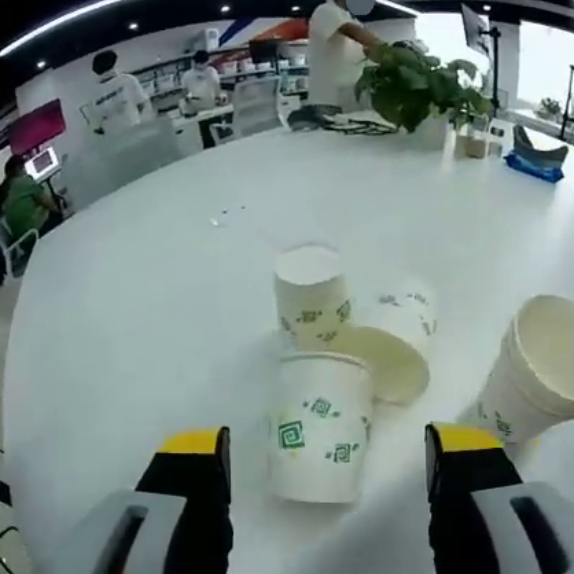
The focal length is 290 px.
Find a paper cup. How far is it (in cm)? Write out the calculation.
Position in the image: (313, 306)
Edges: (277, 305), (347, 290)
Size in pixels = sqrt((347 - 277)^2 + (305 - 290)^2) = 72 px
Physical size: about 5.2 cm
Depth = focal length * physical size / size in pixels = 290 * 5.2 / 72 = 20.9 cm
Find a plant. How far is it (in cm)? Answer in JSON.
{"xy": [408, 84], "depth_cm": 54.8}
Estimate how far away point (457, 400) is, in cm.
20.4
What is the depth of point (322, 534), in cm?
14.0
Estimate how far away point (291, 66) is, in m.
4.061
